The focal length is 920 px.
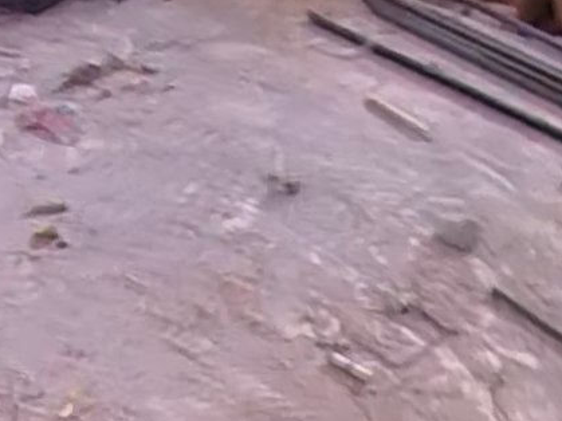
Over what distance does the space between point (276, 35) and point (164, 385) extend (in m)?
0.578

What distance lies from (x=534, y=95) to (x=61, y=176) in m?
0.515

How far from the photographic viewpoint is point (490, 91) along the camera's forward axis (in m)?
1.033

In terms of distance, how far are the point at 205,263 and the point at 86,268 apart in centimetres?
10.1

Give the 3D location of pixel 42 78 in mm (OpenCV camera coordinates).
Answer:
(-277, -155, 1087)

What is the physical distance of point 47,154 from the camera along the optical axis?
96.0 cm

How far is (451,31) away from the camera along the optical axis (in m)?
1.154

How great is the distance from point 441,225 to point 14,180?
41.9 centimetres

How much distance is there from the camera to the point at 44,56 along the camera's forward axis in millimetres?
1110

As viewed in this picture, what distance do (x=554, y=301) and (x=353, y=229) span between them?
194 mm

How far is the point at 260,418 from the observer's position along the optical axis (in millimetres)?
679

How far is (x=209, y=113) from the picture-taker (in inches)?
40.03

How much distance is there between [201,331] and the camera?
0.752 m

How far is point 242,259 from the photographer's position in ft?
2.706

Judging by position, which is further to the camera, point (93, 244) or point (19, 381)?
point (93, 244)

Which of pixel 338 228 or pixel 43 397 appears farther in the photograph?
pixel 338 228

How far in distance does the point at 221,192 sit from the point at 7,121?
0.265 metres

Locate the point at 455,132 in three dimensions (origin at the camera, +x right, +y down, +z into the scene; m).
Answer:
(0.185, -0.083, 0.967)

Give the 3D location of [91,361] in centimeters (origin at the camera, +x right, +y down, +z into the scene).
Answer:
(-14.3, 11.4, 73.2)

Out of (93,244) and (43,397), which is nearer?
(43,397)

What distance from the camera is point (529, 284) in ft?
2.554
